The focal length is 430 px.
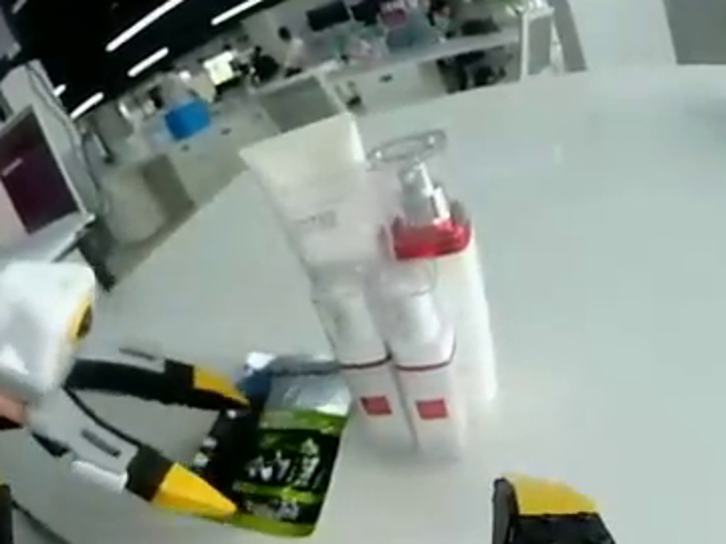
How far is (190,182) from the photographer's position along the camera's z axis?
9.650 feet

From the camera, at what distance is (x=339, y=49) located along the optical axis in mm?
3987

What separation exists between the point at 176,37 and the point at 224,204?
409.5cm

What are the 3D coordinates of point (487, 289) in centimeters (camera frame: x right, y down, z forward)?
(10.8, 1.3, 36.0)

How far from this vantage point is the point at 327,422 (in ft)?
0.919

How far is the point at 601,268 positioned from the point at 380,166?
24.4cm

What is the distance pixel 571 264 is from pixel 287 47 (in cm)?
438.8

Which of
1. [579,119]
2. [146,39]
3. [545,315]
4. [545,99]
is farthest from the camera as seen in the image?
[146,39]

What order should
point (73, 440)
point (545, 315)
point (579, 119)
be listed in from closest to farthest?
point (73, 440), point (545, 315), point (579, 119)

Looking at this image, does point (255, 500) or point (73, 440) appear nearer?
point (73, 440)

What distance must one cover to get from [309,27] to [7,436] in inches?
175.19

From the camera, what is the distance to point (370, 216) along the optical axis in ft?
0.690

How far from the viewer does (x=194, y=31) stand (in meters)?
3.791

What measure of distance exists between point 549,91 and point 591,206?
1.901 feet

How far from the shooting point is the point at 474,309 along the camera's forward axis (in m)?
0.211

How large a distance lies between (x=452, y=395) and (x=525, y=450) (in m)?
0.069

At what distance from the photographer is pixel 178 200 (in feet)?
10.949

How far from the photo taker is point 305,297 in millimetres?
440

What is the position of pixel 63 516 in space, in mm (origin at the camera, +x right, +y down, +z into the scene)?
(-237, 207, 248)

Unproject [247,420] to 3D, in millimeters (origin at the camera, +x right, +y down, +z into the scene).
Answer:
(-85, 113, 302)

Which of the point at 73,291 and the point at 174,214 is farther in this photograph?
the point at 174,214

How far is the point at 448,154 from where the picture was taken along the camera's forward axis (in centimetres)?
67.7

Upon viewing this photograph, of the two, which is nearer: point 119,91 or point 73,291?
point 73,291
